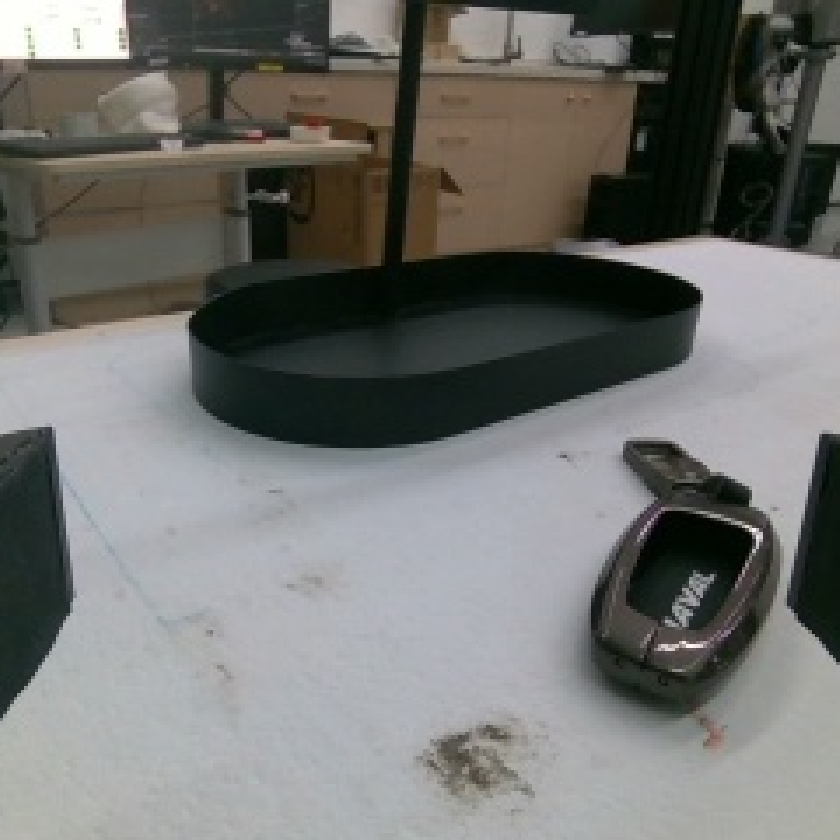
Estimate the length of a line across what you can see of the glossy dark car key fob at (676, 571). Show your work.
Real span ≈ 4.1 cm
Edge pixels: (609, 558), (770, 591)
Apparent span = sqrt((770 - 609)^2 + (591 - 558)^2) = 164 px
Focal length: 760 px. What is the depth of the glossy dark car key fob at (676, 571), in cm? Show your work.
Depth = focal length * real span / apparent span = 760 * 4.1 / 164 = 19.0 cm
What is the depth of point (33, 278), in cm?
171.2
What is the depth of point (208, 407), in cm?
33.0
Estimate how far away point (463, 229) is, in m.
2.870
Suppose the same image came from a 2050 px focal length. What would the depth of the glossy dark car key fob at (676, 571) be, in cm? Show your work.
Depth = focal length * real span / apparent span = 2050 * 4.1 / 164 = 51.2 cm
